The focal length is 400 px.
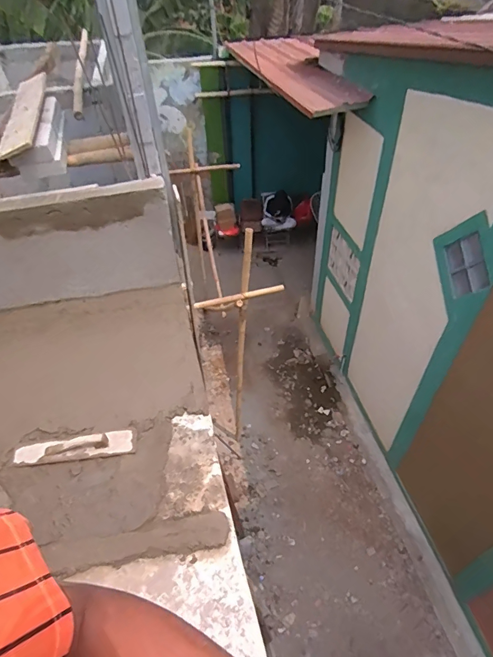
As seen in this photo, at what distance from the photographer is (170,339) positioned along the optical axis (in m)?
2.053

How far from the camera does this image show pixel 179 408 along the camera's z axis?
1736 millimetres

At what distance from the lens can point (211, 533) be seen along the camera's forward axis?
135.8 centimetres

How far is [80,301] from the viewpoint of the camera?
225.0 cm

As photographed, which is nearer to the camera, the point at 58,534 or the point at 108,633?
the point at 108,633

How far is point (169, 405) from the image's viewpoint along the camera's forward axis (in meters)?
1.743

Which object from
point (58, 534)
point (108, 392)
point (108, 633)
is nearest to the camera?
point (108, 633)

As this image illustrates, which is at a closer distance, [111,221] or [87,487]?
[87,487]

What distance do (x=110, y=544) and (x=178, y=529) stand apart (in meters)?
0.236

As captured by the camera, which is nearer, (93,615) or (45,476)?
(93,615)

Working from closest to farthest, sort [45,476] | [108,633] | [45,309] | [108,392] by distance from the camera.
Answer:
[108,633]
[45,476]
[108,392]
[45,309]

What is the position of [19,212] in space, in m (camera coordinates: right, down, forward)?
(-1.044, -0.525, 1.889)

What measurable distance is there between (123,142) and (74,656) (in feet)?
7.854

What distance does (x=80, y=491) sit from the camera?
4.816ft

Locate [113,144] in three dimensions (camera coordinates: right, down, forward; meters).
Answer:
(-0.719, -0.983, 2.252)

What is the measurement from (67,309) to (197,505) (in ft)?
4.439

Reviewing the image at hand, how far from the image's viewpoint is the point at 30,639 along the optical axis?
247mm

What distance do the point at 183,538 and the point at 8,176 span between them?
1.958m

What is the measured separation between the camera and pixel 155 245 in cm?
216.3

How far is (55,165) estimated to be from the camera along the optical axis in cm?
204.1

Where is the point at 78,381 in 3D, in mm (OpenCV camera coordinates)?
(-850, 270, 2001)

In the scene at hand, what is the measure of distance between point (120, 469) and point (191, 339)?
28.54 inches

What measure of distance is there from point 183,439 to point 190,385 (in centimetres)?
26.5
